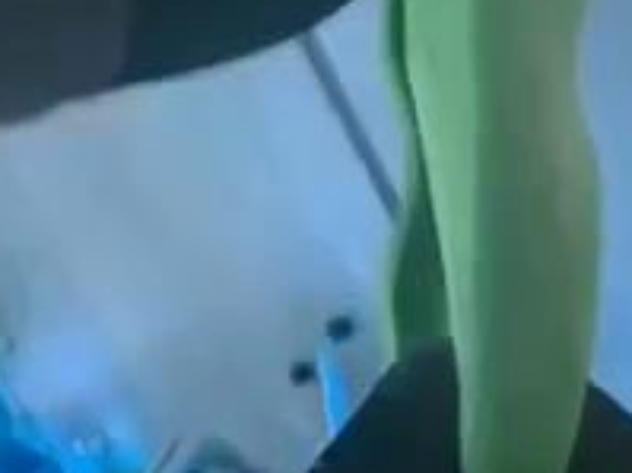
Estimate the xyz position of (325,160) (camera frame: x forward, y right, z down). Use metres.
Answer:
(2.444, 0.026, -0.184)

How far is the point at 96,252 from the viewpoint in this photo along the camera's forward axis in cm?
341.1

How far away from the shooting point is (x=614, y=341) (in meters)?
2.010

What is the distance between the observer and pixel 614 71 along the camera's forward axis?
1594mm

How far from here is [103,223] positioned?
3.303 meters

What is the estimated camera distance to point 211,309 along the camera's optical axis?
316.7 cm

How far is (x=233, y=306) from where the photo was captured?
3.077m

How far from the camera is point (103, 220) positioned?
329.2cm

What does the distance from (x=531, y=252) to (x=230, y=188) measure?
268.7cm

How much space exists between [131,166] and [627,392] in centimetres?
159.4

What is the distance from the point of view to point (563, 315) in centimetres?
8.8

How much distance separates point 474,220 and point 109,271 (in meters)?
3.414

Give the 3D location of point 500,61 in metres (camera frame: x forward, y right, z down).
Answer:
(0.089, 0.016, -0.015)

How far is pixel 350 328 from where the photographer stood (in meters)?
2.778

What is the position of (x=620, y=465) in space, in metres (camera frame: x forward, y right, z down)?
(0.071, 0.021, 0.016)
